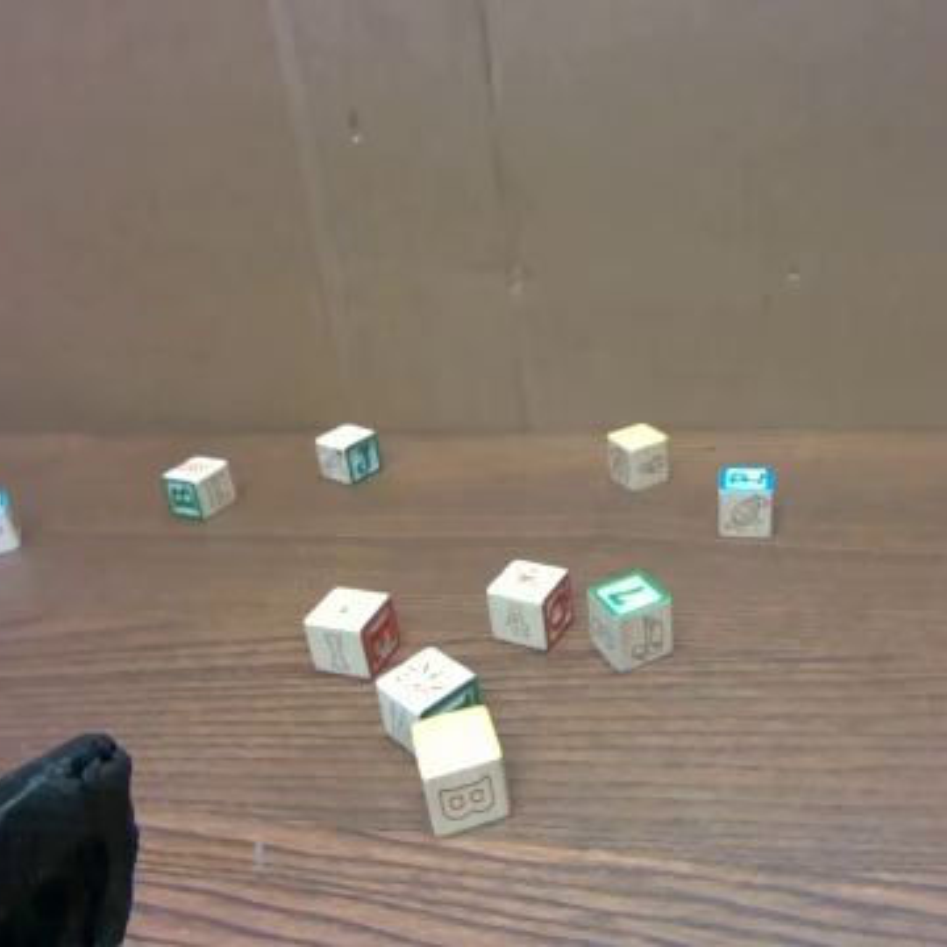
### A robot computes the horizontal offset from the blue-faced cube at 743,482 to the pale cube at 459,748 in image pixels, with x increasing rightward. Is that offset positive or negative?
negative

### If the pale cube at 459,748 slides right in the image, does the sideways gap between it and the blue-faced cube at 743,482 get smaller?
yes

